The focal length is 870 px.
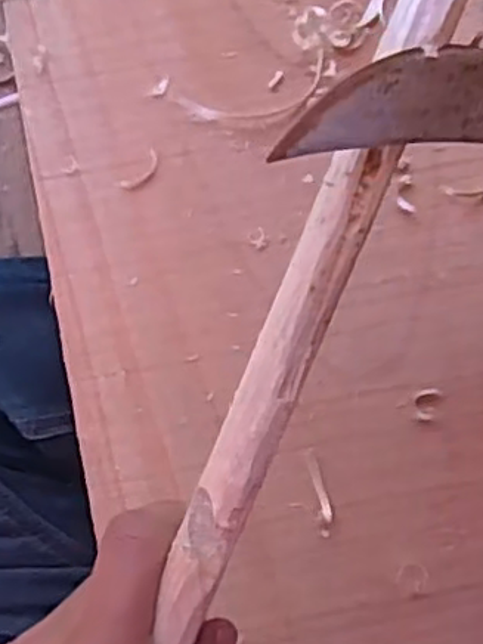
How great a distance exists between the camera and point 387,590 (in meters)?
0.371

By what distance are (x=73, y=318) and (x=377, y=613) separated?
18.3 centimetres

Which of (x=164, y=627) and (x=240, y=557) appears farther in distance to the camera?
(x=240, y=557)

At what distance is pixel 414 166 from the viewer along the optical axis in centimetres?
37.9

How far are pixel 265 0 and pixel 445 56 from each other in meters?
0.184

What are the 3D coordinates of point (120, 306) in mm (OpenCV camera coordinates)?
(-52, -6, 377)

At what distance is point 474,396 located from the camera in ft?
1.226

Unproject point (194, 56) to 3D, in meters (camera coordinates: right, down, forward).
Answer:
(-0.021, -0.116, 0.387)

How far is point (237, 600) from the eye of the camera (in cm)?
36.5

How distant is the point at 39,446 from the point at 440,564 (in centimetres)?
18.2

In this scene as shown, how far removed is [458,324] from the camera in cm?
37.7

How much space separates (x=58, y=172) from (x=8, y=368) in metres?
0.088

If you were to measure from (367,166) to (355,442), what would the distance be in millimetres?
172

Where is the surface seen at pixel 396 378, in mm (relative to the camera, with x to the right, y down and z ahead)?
(67, 25, 376)

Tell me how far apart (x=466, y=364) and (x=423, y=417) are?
0.030 m

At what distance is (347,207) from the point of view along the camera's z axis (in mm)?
228

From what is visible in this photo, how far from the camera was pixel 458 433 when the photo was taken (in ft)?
1.227

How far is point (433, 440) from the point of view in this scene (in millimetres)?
374

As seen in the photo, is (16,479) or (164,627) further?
(16,479)

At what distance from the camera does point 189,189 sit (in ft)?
1.255
